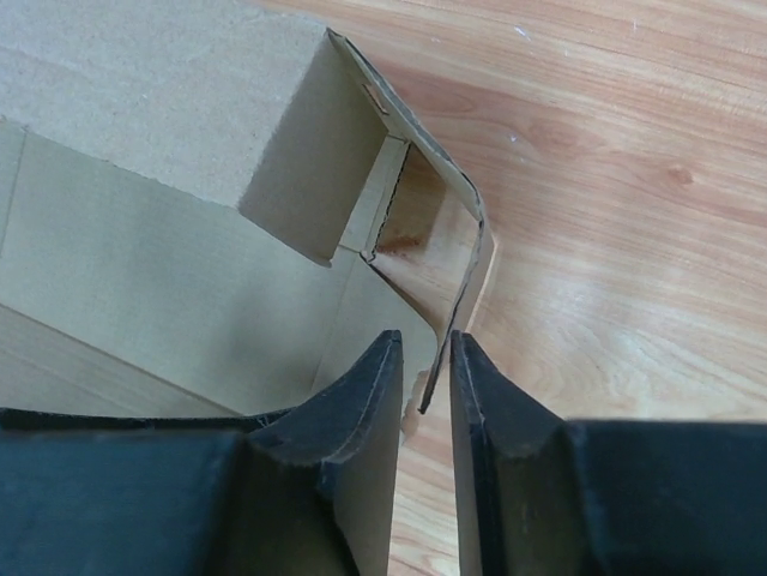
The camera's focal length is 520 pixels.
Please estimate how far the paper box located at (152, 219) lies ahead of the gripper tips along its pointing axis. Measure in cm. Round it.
9
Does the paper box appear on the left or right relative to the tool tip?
left
